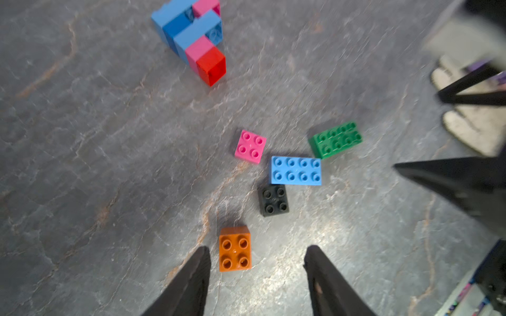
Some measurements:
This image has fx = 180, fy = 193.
Looking at the pink square at [248, 150] and the orange square brick at [234, 240], the one lying farther from the gripper's fingertips is the pink square.
The displacement taking the pink square at [248, 150] to the black square at [273, 198], expressed in the camera's left/right, up/down and forward/back, is 0.029 m right, 0.053 m down and 0.005 m back.
In this shot, the vertical image direction of the orange square brick at [234, 240] with respect to the light blue oblong lego brick at [204, 25] is down.
On the horizontal axis of the image, the gripper is positioned relative to the light blue oblong lego brick at [204, 25] on the right.
